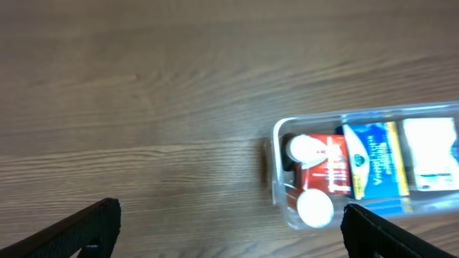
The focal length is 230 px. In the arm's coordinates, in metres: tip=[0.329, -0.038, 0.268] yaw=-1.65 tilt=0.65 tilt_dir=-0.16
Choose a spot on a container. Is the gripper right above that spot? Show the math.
Container: at (278, 136)
Spot straight below the gripper: (219, 185)
Gap right in the image: about 0.069 m
Gap up in the image: about 0.062 m
Image right, in the arm's axes = (cos(yaw), sin(yaw)) = (cos(-1.65), sin(-1.65)) = (-0.079, -0.997)
Image up, in the arm's axes = (-sin(yaw), cos(yaw)) = (0.997, -0.079)
Move = gap right * image right + gap up * image up = 0.069 * (-0.079, -0.997) + 0.062 * (0.997, -0.079) = (0.056, -0.074) m
Target = tip + move = (0.329, -0.038) + (0.056, -0.074) = (0.385, -0.112) m
Distance to move = sqrt(0.056^2 + (-0.074)^2) = 0.093 m
Lined up (within 0.02 m)? 0.093 >= 0.02, so no
